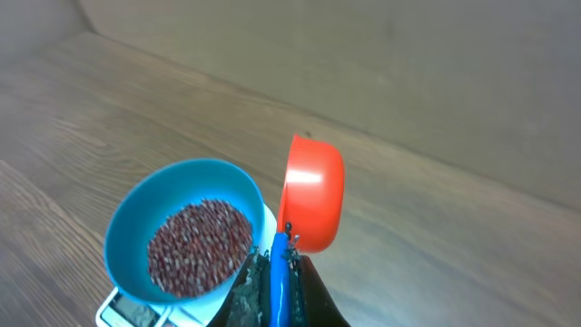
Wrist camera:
**Question:** How far must the end effector travel sideways and vertically to aim directly at the scale at (122, 312)?
**Answer:** That's 7.6 inches to the left and 8.9 inches down.

**Question:** Is 5 inches more than the distance from the fingertips to the bowl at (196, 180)? Write 1 for yes and 0 for no.
**Answer:** 0

**Question:** Determine the left-right offset of the orange-red scoop from the fingertips.
**Answer:** About 0.4 inches to the right.

**Question:** Robot, how far forward along the gripper's axis is the scale at (122, 312) from your fingertips?
**Answer:** About 6.3 inches, forward only.

**Question:** Robot, how far forward along the gripper's axis is the orange-red scoop from your fingertips?
**Answer:** The orange-red scoop is 1.9 inches ahead.

